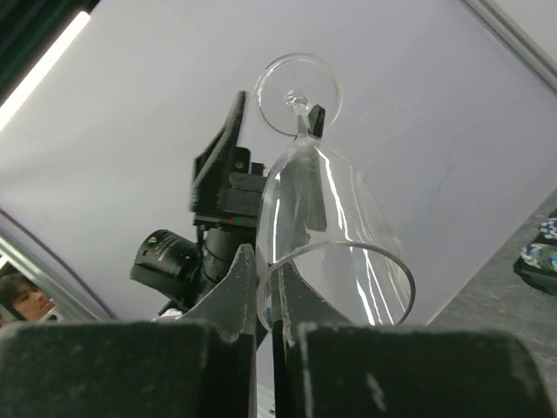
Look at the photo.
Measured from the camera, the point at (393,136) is 31.3 inches away.
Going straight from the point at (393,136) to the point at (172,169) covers 18.4 inches.
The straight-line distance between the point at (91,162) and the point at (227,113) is 11.9 inches.
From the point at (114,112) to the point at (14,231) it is 13.2 inches.
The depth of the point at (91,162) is 30.5 inches.
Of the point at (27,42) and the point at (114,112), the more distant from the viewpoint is the point at (27,42).
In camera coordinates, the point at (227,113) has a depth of 30.7 inches.
